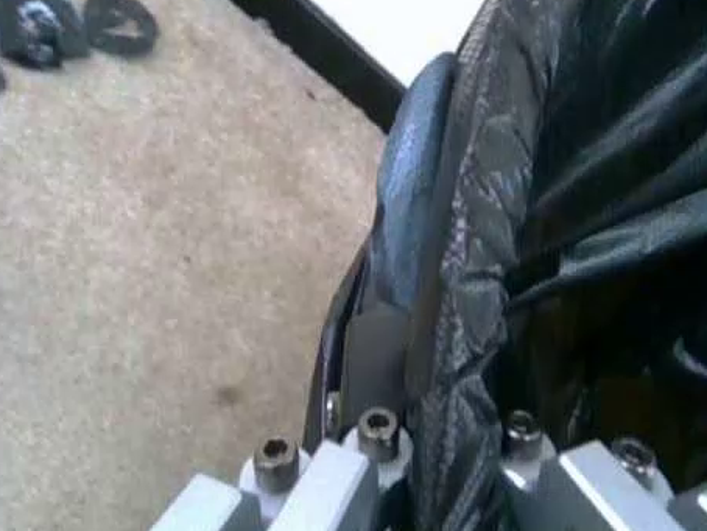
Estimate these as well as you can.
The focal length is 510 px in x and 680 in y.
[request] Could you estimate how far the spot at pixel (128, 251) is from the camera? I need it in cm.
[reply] 40.0
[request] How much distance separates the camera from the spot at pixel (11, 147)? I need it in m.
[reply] 0.388
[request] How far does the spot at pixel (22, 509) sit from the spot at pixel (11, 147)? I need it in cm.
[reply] 20.2
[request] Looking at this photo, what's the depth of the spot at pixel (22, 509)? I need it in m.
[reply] 0.305
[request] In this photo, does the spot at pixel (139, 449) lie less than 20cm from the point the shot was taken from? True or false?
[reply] false
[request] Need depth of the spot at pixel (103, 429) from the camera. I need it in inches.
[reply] 13.5
